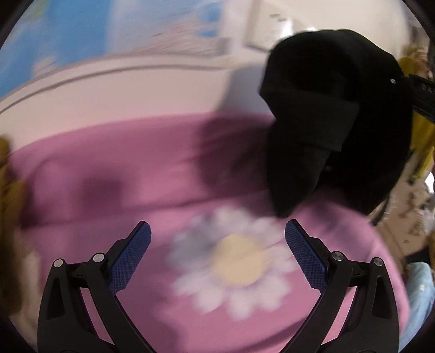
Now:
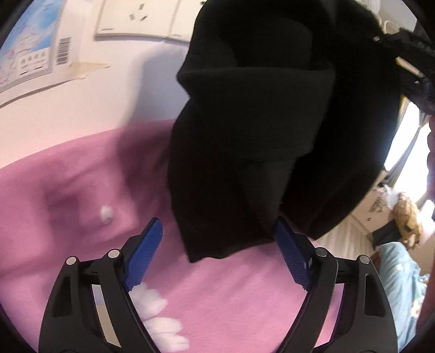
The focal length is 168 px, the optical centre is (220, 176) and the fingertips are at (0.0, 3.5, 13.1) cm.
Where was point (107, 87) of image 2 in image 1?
[244, 82]
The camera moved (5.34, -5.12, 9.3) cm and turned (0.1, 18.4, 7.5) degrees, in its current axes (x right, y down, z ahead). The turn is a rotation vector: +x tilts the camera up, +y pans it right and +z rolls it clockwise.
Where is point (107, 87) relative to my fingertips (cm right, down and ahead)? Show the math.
Same point in image 1: (244, 82)
Lens distortion: too large to triangulate
Estimated depth ~ 14.8 cm
Right of the camera ~ -13.7 cm
Down from the camera ~ -10.7 cm
Offset = (right, down, depth) - fingertips = (-13.7, -10.7, 14.8) - (0.0, 3.5, 13.1) = (-13.7, -14.2, 1.7) cm
Is that point where the fingertips would close? no
